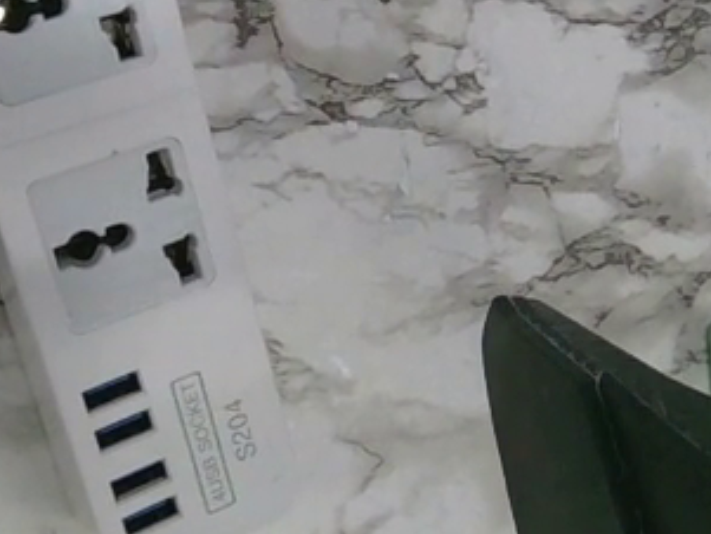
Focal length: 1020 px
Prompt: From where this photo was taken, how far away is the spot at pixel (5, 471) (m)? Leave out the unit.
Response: 0.240

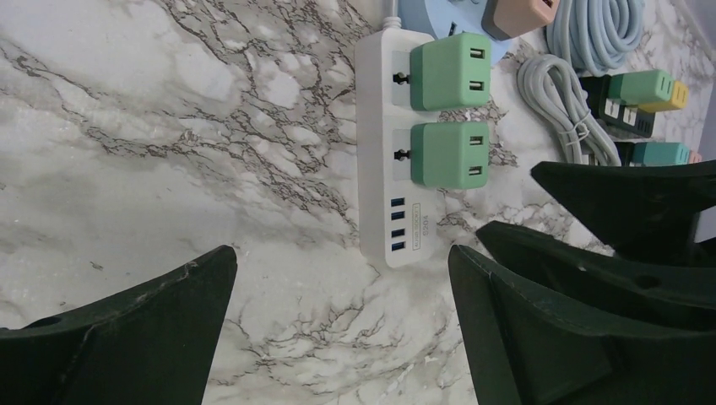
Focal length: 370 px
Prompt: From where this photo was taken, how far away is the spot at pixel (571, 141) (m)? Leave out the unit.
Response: 0.381

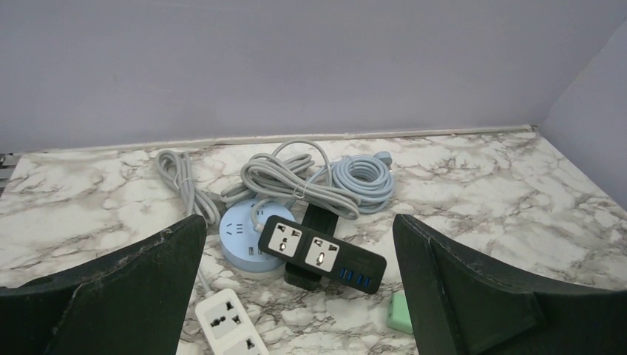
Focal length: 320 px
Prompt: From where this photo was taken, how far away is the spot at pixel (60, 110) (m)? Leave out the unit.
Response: 0.495

